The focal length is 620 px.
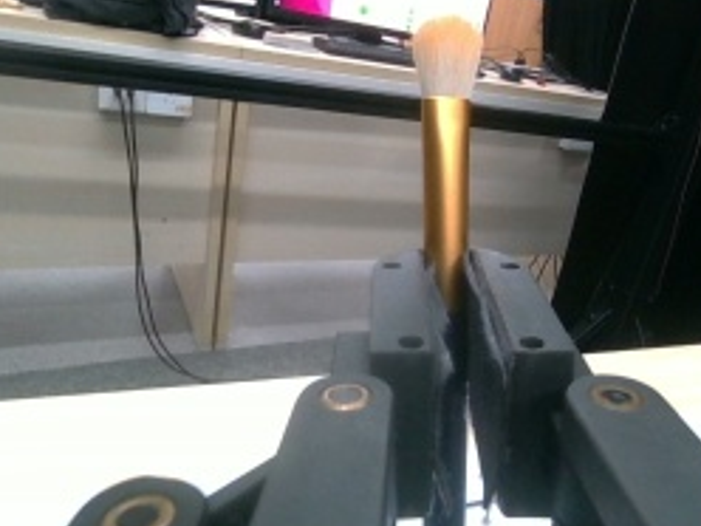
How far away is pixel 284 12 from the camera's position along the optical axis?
1583mm

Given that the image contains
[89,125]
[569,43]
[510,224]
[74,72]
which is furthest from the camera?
[569,43]

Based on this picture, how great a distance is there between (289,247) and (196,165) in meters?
0.321

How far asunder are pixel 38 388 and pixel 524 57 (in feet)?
6.006

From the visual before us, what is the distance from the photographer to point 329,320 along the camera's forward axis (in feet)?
5.792

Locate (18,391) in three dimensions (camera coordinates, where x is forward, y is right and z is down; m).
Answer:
(1.321, -0.692, 0.269)

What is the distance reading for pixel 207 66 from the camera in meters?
0.928

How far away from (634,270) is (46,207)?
129.0cm

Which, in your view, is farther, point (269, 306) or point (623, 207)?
point (269, 306)

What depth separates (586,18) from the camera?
2002 mm

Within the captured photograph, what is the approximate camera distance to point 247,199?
4.731 feet

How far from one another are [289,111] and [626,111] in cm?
73.2

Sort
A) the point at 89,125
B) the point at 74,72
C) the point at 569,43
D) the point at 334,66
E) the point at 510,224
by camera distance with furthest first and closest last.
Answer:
the point at 569,43
the point at 510,224
the point at 334,66
the point at 89,125
the point at 74,72

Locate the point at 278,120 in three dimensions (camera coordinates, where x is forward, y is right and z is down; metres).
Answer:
(1.386, -0.159, -0.320)

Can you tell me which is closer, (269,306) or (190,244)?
(190,244)

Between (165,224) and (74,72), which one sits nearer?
(74,72)

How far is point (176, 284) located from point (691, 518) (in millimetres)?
1709

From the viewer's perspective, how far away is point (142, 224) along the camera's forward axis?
1.346 meters

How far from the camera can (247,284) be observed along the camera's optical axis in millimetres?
1648

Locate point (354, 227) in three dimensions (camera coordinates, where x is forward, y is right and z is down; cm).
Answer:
(159.2, 1.4, -9.2)

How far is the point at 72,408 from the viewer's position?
347 millimetres

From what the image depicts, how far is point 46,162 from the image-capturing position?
1.209 metres

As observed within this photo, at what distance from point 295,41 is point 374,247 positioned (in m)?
0.555
